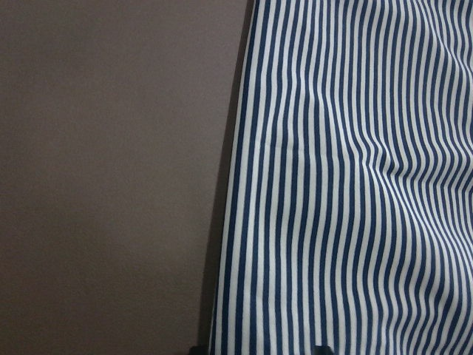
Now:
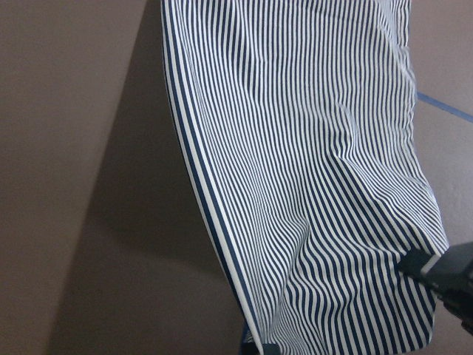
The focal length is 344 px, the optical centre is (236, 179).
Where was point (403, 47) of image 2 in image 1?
out of view
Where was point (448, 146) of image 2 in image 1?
out of view
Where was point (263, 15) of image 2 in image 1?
out of view
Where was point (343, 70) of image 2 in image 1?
out of view
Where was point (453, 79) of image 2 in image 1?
out of view
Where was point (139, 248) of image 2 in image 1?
out of view
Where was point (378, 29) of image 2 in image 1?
out of view
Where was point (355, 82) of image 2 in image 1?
out of view
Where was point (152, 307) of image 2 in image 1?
out of view
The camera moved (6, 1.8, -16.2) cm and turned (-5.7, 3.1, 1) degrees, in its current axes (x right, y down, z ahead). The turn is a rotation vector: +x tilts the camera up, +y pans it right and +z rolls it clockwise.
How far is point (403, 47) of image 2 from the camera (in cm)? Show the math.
Same point in image 1: out of view, so can't triangulate
Depth by eye ~ 46.0 cm
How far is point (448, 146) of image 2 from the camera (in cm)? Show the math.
Same point in image 1: out of view, so can't triangulate
Depth by eye ~ 48.3 cm
